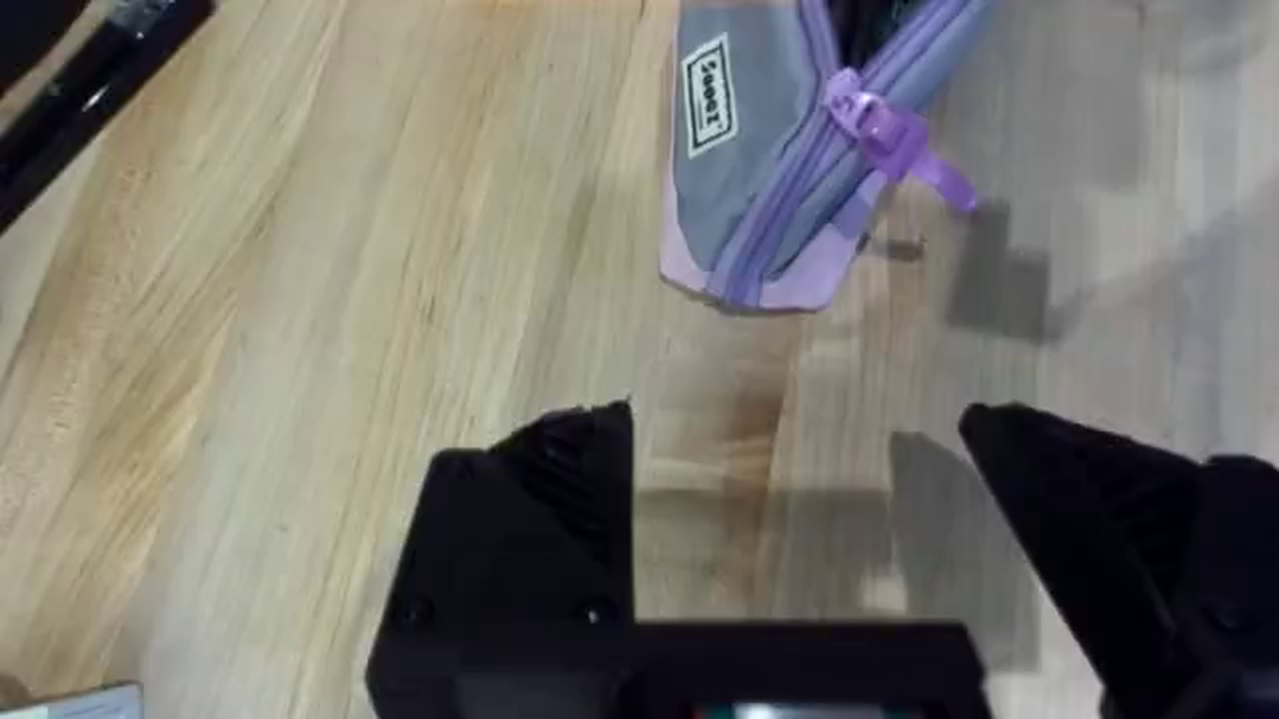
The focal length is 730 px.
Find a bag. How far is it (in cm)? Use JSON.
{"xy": [810, 72], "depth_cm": 21.4}
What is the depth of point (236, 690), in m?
0.27
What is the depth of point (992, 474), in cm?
18.2
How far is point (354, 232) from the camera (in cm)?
31.0
